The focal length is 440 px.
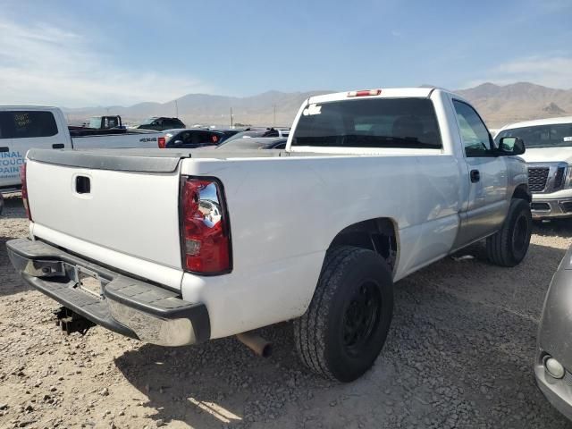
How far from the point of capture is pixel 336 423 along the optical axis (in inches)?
97.0

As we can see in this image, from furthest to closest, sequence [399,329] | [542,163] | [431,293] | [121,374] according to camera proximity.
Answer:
[542,163]
[431,293]
[399,329]
[121,374]

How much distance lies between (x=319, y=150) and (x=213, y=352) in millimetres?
2100

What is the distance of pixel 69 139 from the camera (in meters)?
9.58

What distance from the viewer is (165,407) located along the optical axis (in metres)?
2.57

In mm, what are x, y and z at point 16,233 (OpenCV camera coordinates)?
(-3986, 284, 6539)

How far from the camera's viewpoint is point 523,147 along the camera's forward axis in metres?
4.48

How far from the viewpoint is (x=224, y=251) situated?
1.97 m

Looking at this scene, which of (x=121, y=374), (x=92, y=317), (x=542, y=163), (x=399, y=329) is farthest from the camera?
(x=542, y=163)

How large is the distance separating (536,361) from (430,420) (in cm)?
66

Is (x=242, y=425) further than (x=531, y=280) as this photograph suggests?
No

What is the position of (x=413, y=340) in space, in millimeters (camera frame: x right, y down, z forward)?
(964, 958, 3348)

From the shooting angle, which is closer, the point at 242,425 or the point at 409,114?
the point at 242,425

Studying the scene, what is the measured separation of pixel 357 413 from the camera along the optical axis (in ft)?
8.35

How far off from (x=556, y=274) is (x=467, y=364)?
100 centimetres

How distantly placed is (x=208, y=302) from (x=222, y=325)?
15 centimetres

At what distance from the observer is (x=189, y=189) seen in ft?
6.32

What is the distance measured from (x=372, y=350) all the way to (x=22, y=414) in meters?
2.09

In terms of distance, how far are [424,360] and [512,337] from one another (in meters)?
0.87

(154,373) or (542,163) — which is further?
(542,163)

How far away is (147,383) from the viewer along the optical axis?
2.79 m

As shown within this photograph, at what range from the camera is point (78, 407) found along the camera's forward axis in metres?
2.54

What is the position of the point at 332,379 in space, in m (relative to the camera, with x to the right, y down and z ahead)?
(0.29, 1.00, 2.69)
